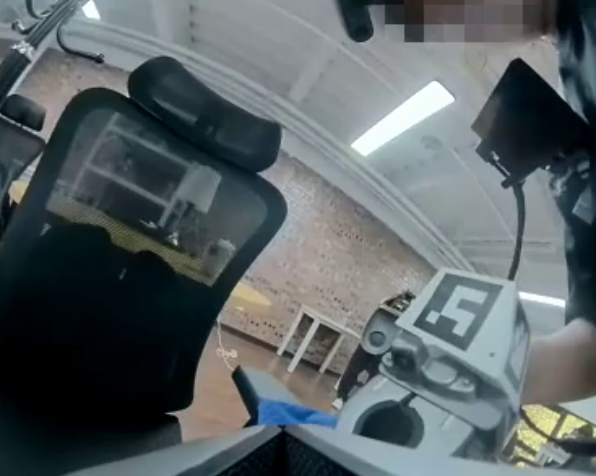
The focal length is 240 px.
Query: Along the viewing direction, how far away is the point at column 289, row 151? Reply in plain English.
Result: I'd say 3.049 metres.
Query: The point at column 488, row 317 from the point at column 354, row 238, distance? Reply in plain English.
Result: Best guess: 3.329 metres.
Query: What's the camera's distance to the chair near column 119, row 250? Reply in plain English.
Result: Estimated at 0.393 metres.
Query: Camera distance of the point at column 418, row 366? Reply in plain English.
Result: 0.159 metres.
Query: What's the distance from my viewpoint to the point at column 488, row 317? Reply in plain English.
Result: Its depth is about 0.128 metres.
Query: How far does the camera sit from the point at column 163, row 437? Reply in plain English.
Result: Depth: 0.320 metres.
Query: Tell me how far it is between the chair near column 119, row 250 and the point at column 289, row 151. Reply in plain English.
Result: They're about 2.872 metres apart.
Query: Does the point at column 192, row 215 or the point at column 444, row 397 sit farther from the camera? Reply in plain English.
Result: Farther: the point at column 192, row 215
